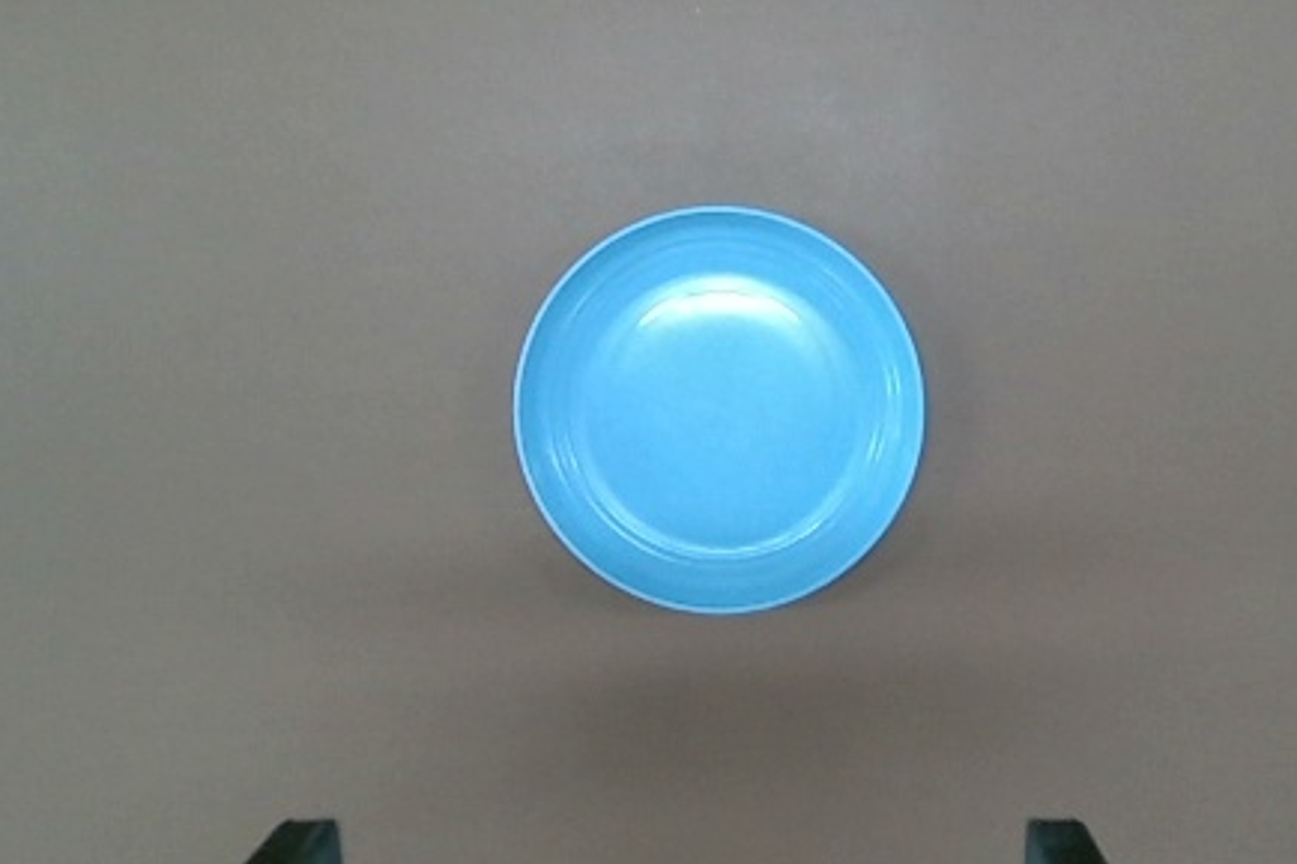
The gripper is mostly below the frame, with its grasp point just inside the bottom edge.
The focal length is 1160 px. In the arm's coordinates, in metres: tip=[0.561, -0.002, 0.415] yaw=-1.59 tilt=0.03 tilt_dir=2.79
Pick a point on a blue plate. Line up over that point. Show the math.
Blue plate: pixel (724, 411)
Where the gripper would land: (748, 432)
Gap right in the image ≈ -0.011 m
Gap up in the image ≈ 0.011 m
Image right, in the arm's axes = (cos(yaw), sin(yaw)) = (cos(-1.59), sin(-1.59)) = (-0.019, -1.000)
Image up, in the arm's axes = (-sin(yaw), cos(yaw)) = (1.000, -0.019)
Move = gap right * image right + gap up * image up = -0.011 * (-0.019, -1.000) + 0.011 * (1.000, -0.019) = (0.011, 0.011) m
Goal = tip + move = (0.561, -0.002) + (0.011, 0.011) = (0.572, 0.009) m
Distance to move = sqrt(0.011^2 + 0.011^2) = 0.016 m
Lined up before moving (within 0.02 m)? 0.016 < 0.02, so yes
